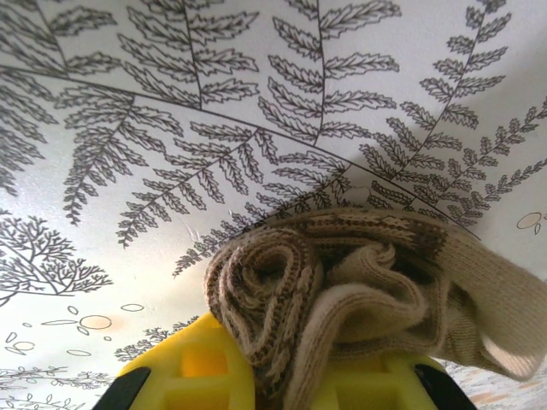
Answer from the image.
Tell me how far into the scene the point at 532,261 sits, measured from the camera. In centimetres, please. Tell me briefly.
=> Close to 13.2 cm.
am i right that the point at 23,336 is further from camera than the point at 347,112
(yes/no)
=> Yes
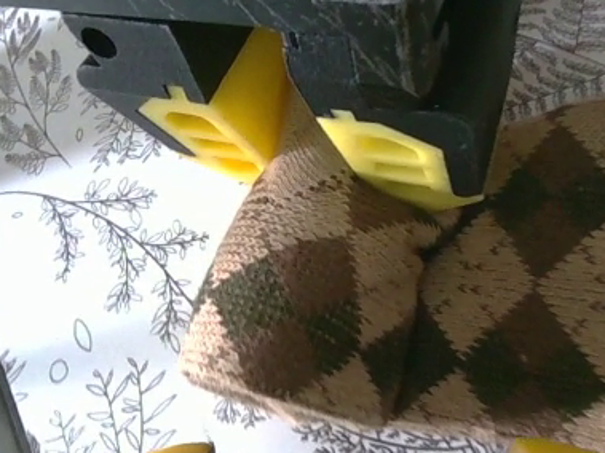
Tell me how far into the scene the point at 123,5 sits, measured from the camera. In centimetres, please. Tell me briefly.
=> Close to 8.4 cm.
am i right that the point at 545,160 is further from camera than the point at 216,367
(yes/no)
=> Yes
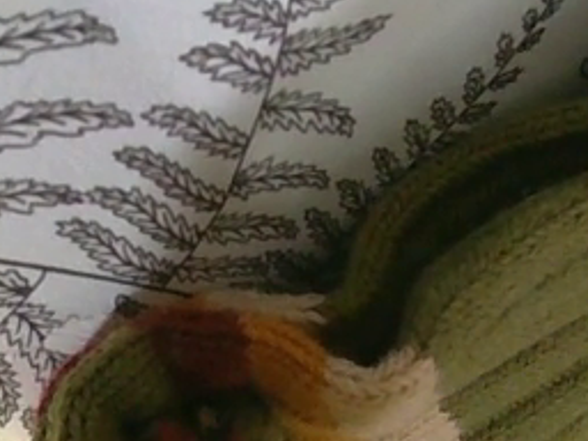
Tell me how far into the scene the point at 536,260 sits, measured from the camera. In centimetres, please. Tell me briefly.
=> Close to 9.0 cm.
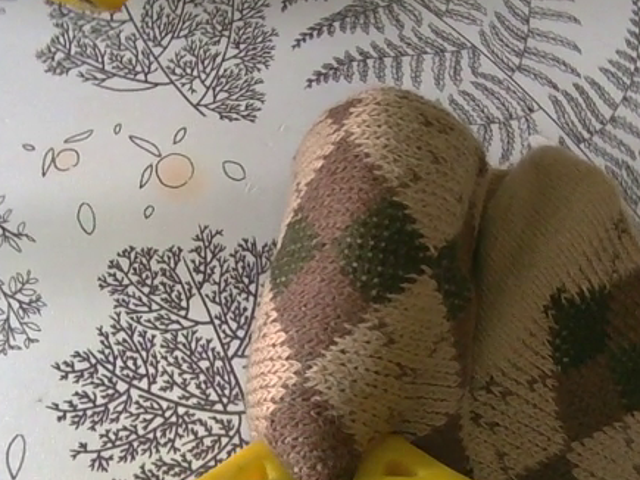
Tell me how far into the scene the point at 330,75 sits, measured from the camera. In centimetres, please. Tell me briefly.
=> Close to 14.7 cm.
